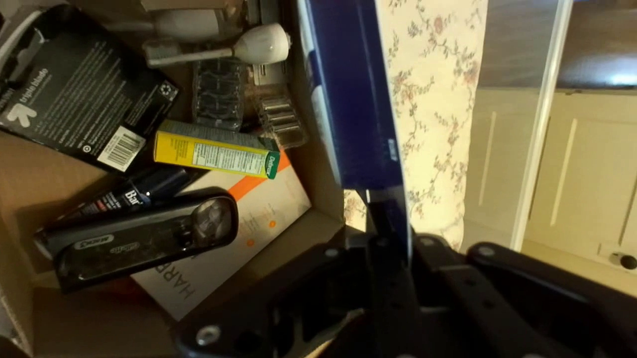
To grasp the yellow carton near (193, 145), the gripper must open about 37 millimeters.
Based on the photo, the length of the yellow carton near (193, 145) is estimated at 107 millimeters.
